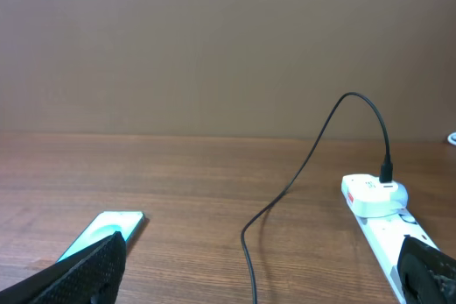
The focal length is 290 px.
The forward offset of the phone at pixel (112, 221) from the gripper's fingertips along the gripper's pointing direction is 23.4 cm.
The arm's lateral step to align the jaws with the phone at pixel (112, 221) is 20.6 cm to the left.
